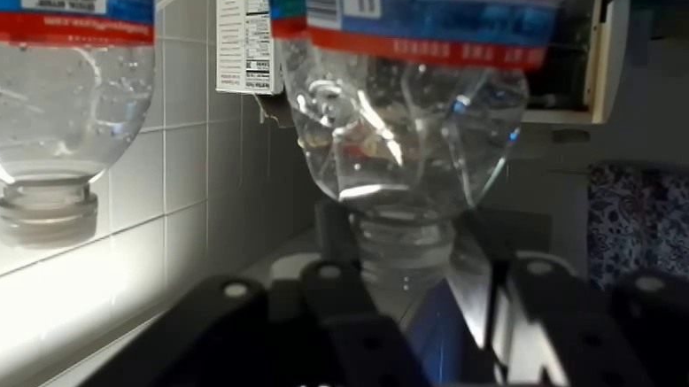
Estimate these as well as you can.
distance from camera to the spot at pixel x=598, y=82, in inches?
From where the picture was taken, the spot at pixel x=598, y=82 is about 32.4 in away.
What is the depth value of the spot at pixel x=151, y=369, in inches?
The distance from the camera to the spot at pixel x=151, y=369 is 3.8 in.
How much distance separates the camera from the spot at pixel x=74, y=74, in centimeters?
The range from the camera to the spot at pixel x=74, y=74 is 16.1 cm.
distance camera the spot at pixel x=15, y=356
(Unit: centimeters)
In this image, the depth of the spot at pixel x=15, y=356 is roughly 60.6 cm.
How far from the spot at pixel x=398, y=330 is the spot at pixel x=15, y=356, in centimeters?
Between the spot at pixel x=15, y=356 and the spot at pixel x=398, y=330, the distance is 61.4 cm.
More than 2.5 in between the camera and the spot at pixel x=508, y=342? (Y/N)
Y.
